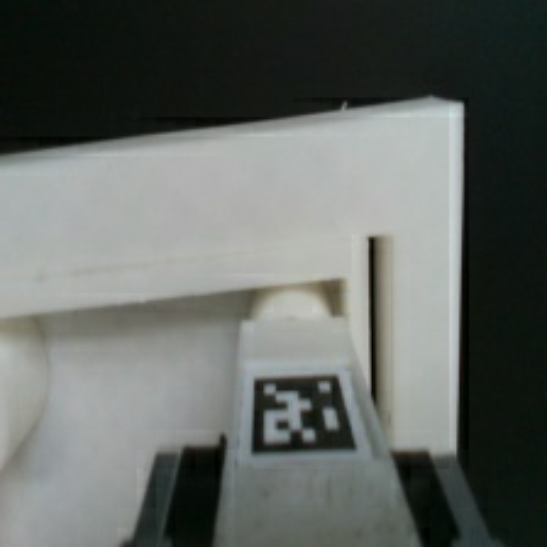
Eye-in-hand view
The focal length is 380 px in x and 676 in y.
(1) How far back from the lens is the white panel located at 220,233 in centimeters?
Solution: 11.8 cm
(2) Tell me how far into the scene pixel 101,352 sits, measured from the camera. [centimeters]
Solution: 15.5 cm
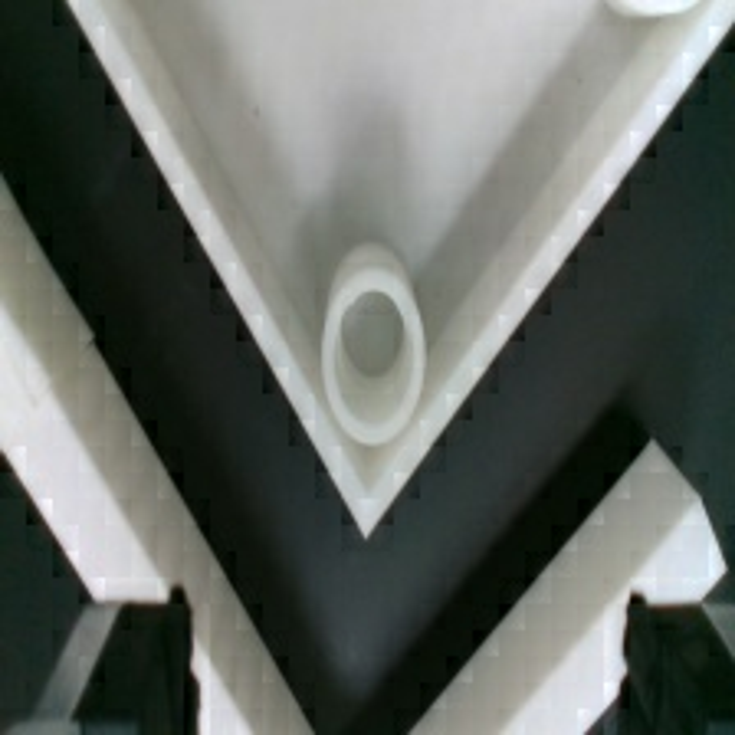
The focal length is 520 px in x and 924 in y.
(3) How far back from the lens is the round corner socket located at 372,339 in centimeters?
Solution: 17.8 cm
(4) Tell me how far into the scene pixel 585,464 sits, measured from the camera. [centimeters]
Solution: 19.5 cm
